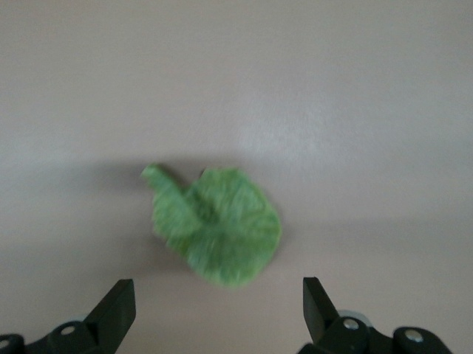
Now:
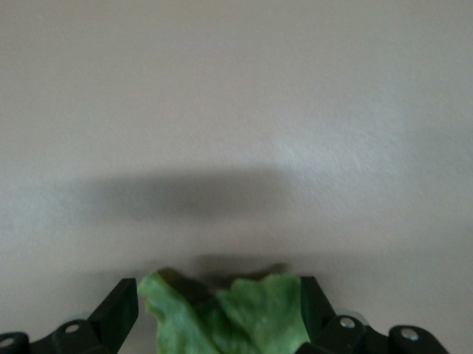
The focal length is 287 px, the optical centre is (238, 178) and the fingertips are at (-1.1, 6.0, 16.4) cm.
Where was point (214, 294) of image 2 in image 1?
[191, 181]
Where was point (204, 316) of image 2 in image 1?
[185, 193]
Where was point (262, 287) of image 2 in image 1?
[221, 172]
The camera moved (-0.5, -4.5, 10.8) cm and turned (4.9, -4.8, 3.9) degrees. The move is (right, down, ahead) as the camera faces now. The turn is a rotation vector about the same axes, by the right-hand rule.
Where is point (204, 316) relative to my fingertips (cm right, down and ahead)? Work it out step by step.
In image 1: (185, 193)
Lens distortion: small
Corrected for the turn = (185, 193) rotated by (-4.9, 4.8, -3.9) degrees = (211, 220)
Shift in y = 220 − 316 = -96 px
Pixels from centre = 220 − 178 = 42 px
Depth = (focal length × move down − pixels from centre × move ahead) ÷ shift = (287 × (-4.5) − 42 × 10.8) ÷ (-96) = (-1291.5 − 453.6) ÷ (-96) = -1745.1 ÷ (-96) = 18.2 cm
Right of the camera = (x − centre x) × depth ÷ focal length = (204 − 238) × 18.2 ÷ 287 = -2.2 cm
Down from the camera = (y − centre y) × depth ÷ focal length = (316 − 178) × 18.2 ÷ 287 = 8.8 cm
From the fingertips = (right, down, depth) − fingertips = (-2.2, 8.8, 18.2) − (-1.1, 6.0, 16.4) = (-1.1, 2.8, 1.8) cm
Would the fingertips close on that exact spot? no
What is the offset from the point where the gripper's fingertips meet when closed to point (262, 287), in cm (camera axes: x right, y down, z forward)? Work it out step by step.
In image 1: (221, 172)
Lens distortion: small
Corrected for the turn = (221, 172) rotated by (-4.9, 4.8, -3.9) degrees = (246, 197)
Shift in y = 197 − 287 = -90 px
Pixels from centre = 197 − 178 = 19 px
Depth = (focal length × move down − pixels from centre × move ahead) ÷ shift = (287 × (-4.5) − 19 × 10.8) ÷ (-90) = (-1291.5 − 205.2) ÷ (-90) = -1496.7 ÷ (-90) = 16.6 cm
Right of the camera = (x − centre x) × depth ÷ focal length = (262 − 238) × 16.6 ÷ 287 = 1.4 cm
Down from the camera = (y − centre y) × depth ÷ focal length = (287 − 178) × 16.6 ÷ 287 = 6.3 cm
From the fingertips = (right, down, depth) − fingertips = (1.4, 6.3, 16.6) − (-1.1, 6.0, 16.4) = (2.5, 0.3, 0.2) cm
Would the fingertips close on that exact spot? maybe
